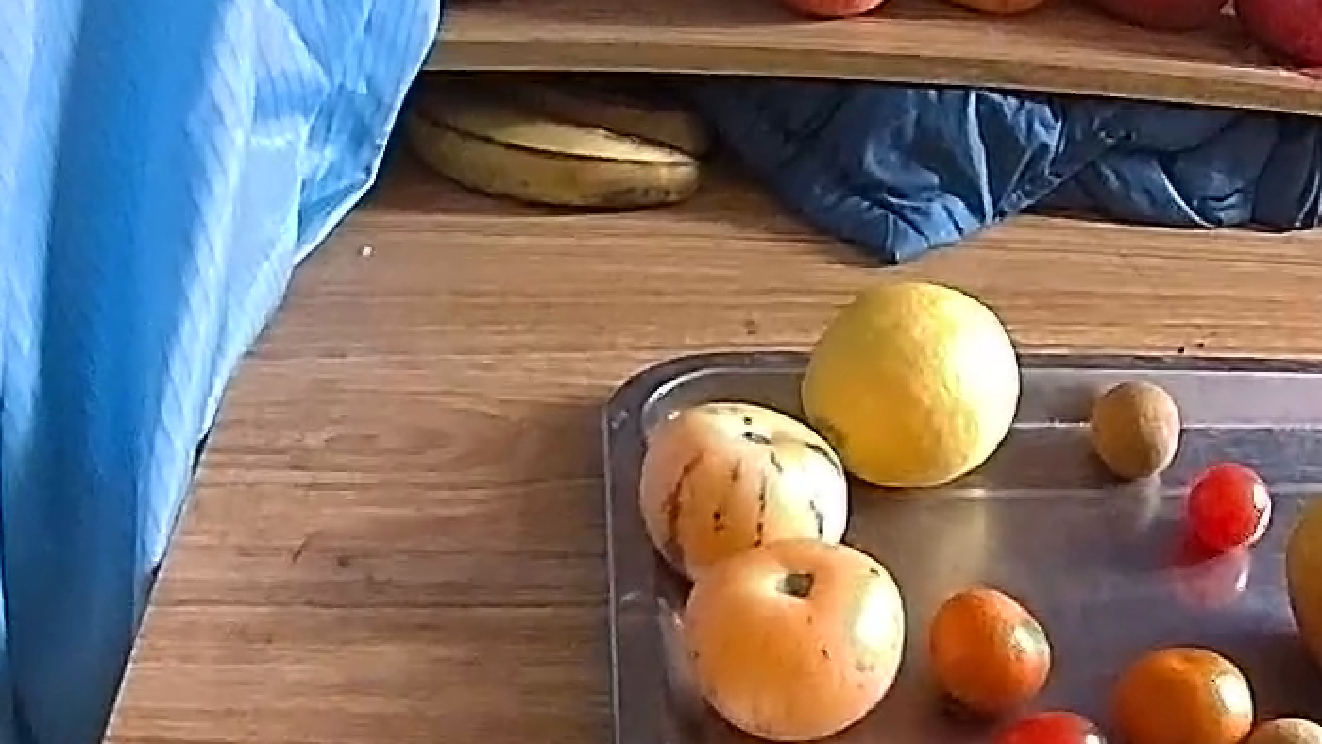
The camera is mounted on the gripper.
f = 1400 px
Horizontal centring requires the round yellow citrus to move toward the left.
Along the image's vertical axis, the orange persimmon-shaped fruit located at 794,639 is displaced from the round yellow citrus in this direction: down.
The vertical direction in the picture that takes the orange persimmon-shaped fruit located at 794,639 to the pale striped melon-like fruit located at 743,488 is up.
